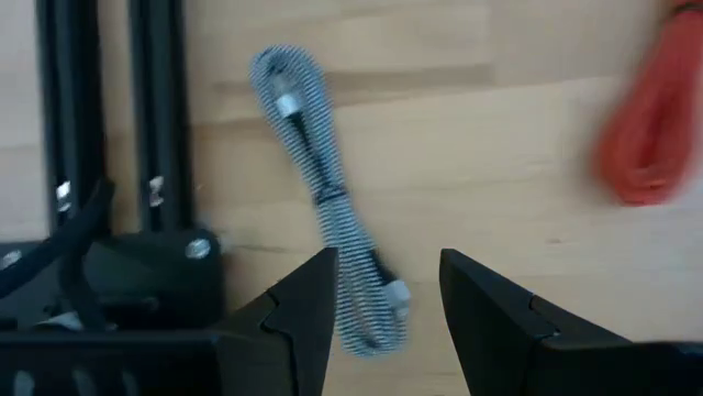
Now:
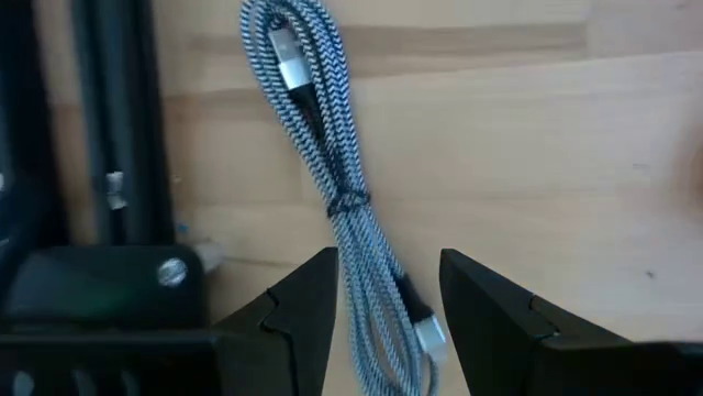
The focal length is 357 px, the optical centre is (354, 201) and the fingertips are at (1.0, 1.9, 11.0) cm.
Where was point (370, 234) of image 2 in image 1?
[347, 217]
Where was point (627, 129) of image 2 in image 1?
[530, 135]
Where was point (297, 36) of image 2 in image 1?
[290, 79]
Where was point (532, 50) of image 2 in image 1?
[457, 83]
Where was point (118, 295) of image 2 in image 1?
[158, 265]
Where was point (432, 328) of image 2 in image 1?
[396, 285]
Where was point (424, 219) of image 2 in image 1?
[391, 206]
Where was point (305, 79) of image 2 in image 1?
[296, 108]
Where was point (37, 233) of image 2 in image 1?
[98, 224]
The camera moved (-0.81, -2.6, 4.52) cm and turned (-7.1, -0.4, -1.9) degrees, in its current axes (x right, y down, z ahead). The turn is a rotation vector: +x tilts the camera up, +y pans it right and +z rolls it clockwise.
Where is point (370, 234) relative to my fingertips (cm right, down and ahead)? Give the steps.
Match in image 1: (347, 217)
Lens distortion: small
Without the rotation = (347, 217) rotated by (7.1, 0.4, 1.9) degrees = (350, 172)
Shift in y = 172 − 234 = -62 px
Pixels from centre = 172 − 201 = -29 px
Depth = (focal length × move down − pixels from centre × move ahead) ÷ shift = (357 × (-2.6) − (-29) × 4.52) ÷ (-62) = (-928.2 − (-131.08)) ÷ (-62) = -797.12 ÷ (-62) = 12.9 cm
Right of the camera = (x − centre x) × depth ÷ focal length = (370 − 354) × 12.9 ÷ 357 = 0.6 cm
Down from the camera = (y − centre y) × depth ÷ focal length = (234 − 201) × 12.9 ÷ 357 = 1.2 cm
From the fingertips = (right, down, depth) − fingertips = (0.6, 1.2, 12.9) − (1.0, 1.9, 11.0) = (-0.4, -0.7, 1.9) cm
Between the fingers? no
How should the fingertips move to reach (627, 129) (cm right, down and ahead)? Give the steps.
Match in image 1: (530, 135)
Lens distortion: small
Without the rotation = (530, 135) rotated by (7.1, 0.4, 1.9) degrees = (541, 94)
Shift in x = 541 − 627 = -86 px
Pixels from centre = 541 − 354 = 187 px
Depth = (focal length × move right − pixels from centre × move ahead) ÷ shift = (357 × (-0.81) − 187 × 4.52) ÷ (-86) = (-289.17 − 845.24) ÷ (-86) = -1134.41 ÷ (-86) = 13.2 cm
Right of the camera ≈ 10.3 cm
Down from the camera ≈ -2.7 cm
From the fingertips = (right, down, depth) − fingertips = (10.3, -2.7, 13.2) − (1.0, 1.9, 11.0) = (9.3, -4.6, 2.2) cm
Between the fingers? no
